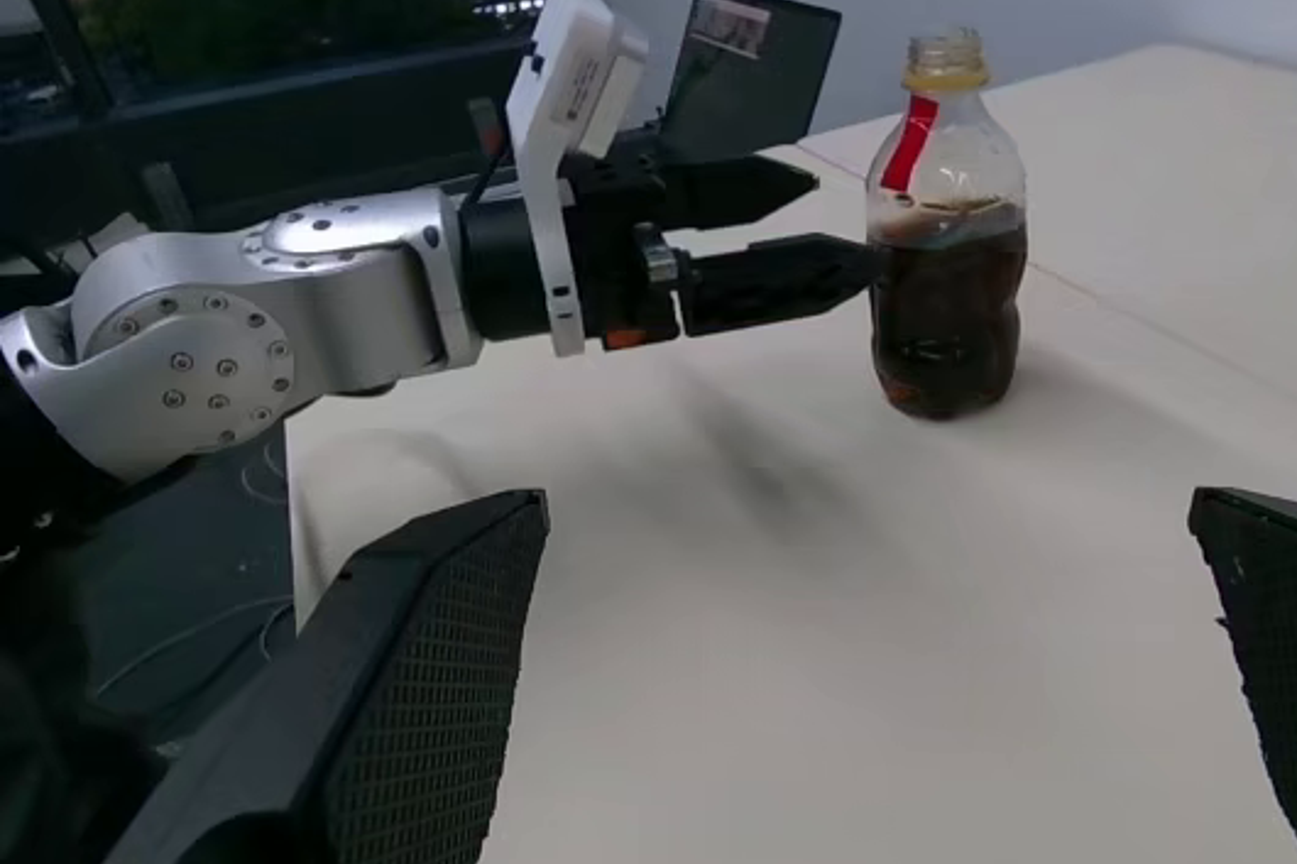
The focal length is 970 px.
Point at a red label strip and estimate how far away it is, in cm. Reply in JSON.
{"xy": [921, 108], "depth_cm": 36.9}
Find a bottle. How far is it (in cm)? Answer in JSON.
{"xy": [948, 182], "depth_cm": 36.8}
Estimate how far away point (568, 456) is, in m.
0.422
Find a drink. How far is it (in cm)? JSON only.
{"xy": [943, 299], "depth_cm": 38.4}
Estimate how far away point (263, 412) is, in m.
0.312
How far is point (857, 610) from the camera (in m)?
0.328
